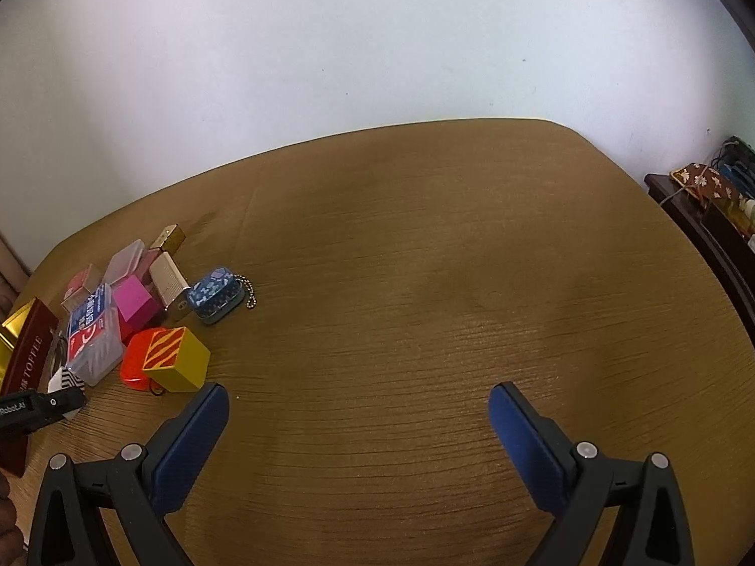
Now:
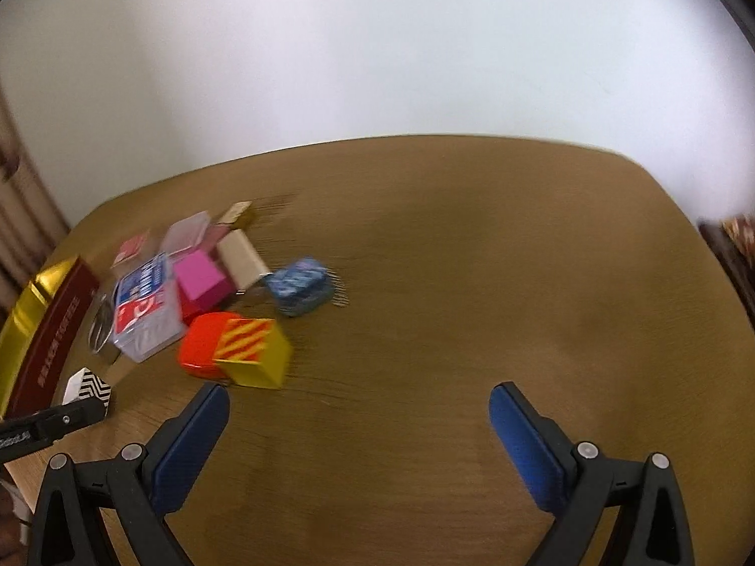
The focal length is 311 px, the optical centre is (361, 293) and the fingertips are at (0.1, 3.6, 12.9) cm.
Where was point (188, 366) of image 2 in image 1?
[129, 381]
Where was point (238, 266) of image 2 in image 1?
[165, 285]
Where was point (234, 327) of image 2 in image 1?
[157, 339]
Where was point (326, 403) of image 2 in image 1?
[243, 398]
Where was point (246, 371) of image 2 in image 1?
[169, 377]
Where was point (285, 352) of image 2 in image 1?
[205, 357]
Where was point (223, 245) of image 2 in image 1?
[153, 268]
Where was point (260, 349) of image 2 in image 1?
[175, 354]
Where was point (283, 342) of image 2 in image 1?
[202, 348]
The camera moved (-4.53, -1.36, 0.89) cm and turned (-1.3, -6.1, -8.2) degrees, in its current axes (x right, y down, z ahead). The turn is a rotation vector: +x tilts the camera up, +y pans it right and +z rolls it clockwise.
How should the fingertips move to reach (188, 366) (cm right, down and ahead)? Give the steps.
Match in image 1: (129, 381)
Lens distortion: too large to triangulate
Depth by eye ≈ 19.9 cm
Right of the camera ≈ -12.7 cm
Down from the camera ≈ 5.4 cm
From the fingertips = (right, down, depth) - fingertips = (-12.7, 5.4, 19.9) - (0.1, 3.6, 12.9) = (-12.8, 1.8, 7.0) cm
Between the fingers? no
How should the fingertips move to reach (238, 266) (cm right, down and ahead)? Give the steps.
Match in image 1: (165, 285)
Lens distortion: too large to triangulate
Depth by eye ≈ 25.3 cm
Right of the camera ≈ -10.6 cm
Down from the camera ≈ -2.3 cm
From the fingertips = (right, down, depth) - fingertips = (-10.6, -2.3, 25.3) - (0.1, 3.6, 12.9) = (-10.7, -5.9, 12.4) cm
Between the fingers? no
